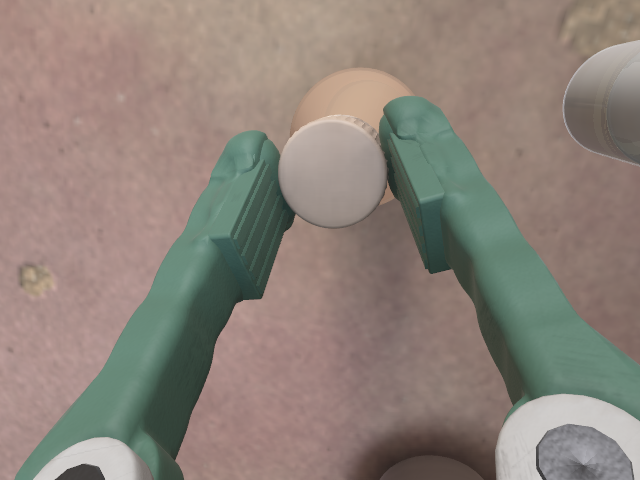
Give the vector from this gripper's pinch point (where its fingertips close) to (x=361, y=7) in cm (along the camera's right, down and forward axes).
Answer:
(2.4, -13.8, 19.5)

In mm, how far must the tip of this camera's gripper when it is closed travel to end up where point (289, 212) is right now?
19

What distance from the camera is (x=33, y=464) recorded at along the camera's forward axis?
0.239 feet

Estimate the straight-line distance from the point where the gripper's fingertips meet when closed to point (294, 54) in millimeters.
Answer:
239

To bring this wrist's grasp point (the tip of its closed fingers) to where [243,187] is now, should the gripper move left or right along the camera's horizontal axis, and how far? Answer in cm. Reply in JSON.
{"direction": "left", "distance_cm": 2.3}

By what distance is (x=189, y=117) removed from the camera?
1.209ft

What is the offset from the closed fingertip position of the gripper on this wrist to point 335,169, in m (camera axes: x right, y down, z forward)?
(0.000, 0.003, -0.011)

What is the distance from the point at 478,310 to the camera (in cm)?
8.6

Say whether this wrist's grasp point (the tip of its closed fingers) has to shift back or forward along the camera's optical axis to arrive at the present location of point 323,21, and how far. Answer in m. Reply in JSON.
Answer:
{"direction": "forward", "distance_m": 0.201}

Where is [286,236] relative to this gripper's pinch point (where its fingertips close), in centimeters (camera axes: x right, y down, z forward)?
(-3.1, 1.9, 25.2)

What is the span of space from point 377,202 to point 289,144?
27 mm

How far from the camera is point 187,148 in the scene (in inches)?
14.80

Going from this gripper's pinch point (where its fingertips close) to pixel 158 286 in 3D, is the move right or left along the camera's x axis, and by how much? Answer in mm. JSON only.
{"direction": "left", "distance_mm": 38}

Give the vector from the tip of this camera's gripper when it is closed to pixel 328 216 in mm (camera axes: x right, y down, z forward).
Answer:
(-2, 15, -7)

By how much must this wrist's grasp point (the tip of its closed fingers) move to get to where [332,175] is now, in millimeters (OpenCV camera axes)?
(-1, 5, -11)

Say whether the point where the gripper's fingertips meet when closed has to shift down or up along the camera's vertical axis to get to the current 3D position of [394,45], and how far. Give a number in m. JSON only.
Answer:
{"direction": "up", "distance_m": 0.114}

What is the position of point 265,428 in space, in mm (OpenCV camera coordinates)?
(-51, 175, 444)

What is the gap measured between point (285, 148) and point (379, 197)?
0.089 feet

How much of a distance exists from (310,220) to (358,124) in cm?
2.8

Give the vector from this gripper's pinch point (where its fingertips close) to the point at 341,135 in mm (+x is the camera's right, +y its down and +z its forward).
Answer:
(1, -5, -14)
